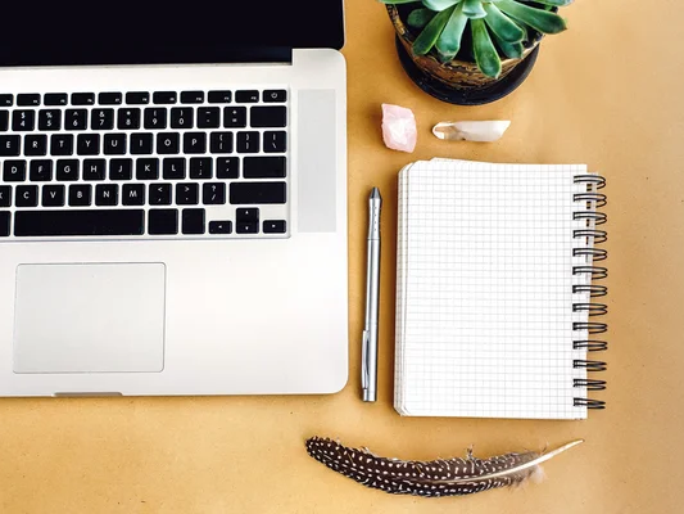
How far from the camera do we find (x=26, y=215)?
0.65 meters

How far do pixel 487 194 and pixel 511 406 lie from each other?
0.21 meters

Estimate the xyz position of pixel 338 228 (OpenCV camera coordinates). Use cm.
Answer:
(0, -3, 65)

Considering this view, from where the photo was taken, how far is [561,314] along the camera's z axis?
25.9 inches

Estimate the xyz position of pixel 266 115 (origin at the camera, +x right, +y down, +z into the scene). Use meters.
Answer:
(-0.07, -0.14, 0.65)

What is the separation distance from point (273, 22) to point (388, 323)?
31cm

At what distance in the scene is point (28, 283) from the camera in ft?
2.12

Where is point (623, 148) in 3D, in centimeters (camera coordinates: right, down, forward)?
(29, -11, 70)

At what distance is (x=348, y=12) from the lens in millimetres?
705

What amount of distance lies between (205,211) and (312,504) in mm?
304

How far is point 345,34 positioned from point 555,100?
0.74 ft

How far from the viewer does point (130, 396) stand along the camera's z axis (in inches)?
26.2

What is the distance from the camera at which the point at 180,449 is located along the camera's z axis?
0.67m

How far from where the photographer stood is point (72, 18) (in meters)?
0.64

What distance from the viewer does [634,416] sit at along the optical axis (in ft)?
2.22

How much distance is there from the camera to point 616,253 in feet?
2.27

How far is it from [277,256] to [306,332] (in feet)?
0.25

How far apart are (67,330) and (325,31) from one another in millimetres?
380
